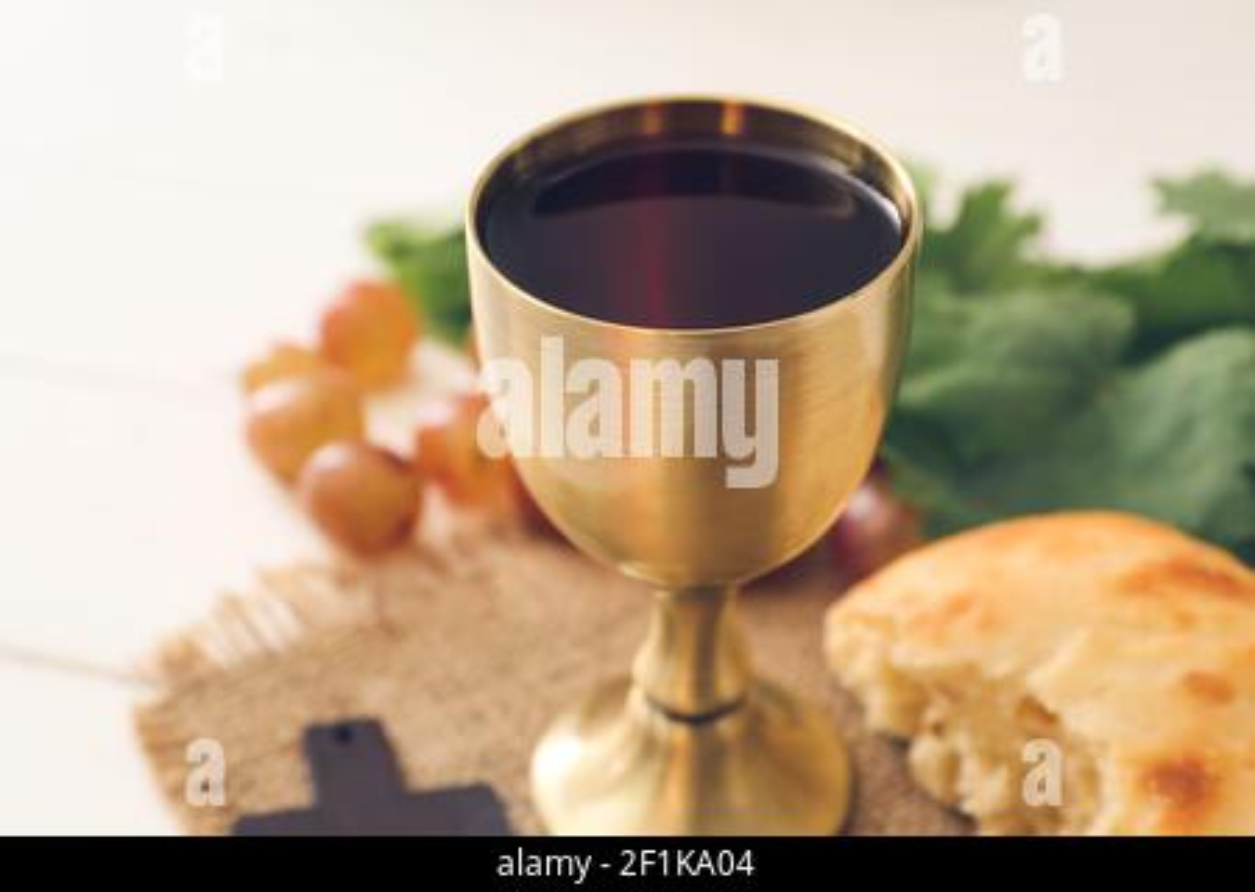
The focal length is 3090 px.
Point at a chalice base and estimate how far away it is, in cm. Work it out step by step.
Position in the image: (693, 767)
Edges: (534, 767), (849, 770)
Size in the image = sqrt((849 - 534)^2 + (770 - 767)^2) = 315 px
Physical size ≈ 5.9 cm
Depth = focal length * physical size / size in the image = 3090 * 5.9 / 315 = 57.9 cm
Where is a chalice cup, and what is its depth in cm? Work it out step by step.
Position in the image: (695, 511)
Edges: (690, 829), (723, 98)
Size in the image = sqrt((723 - 690)^2 + (829 - 98)^2) = 732 px
Physical size ≈ 12.7 cm
Depth = focal length * physical size / size in the image = 3090 * 12.7 / 732 = 53.6 cm
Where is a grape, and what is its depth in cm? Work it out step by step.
Position in the image: (361, 497)
Edges: (308, 464), (414, 528)
Size in the image = sqrt((414 - 308)^2 + (528 - 464)^2) = 124 px
Physical size ≈ 2.5 cm
Depth = focal length * physical size / size in the image = 3090 * 2.5 / 124 = 62.3 cm
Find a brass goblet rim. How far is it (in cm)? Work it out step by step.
Position in the image: (704, 98)
Edges: (469, 204), (921, 221)
Size in the image = sqrt((921 - 469)^2 + (221 - 204)^2) = 452 px
Physical size ≈ 7.5 cm
Depth = focal length * physical size / size in the image = 3090 * 7.5 / 452 = 51.3 cm
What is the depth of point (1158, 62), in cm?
79.6
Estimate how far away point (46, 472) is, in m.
0.66
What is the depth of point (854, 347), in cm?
50.9
